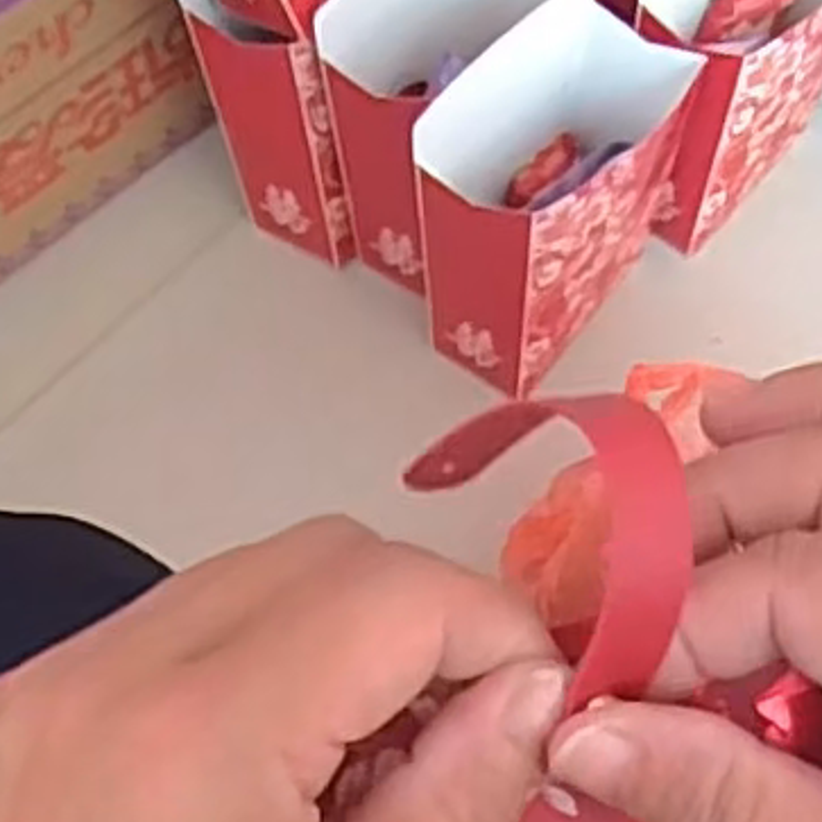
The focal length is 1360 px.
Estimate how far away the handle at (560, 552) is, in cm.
21.7
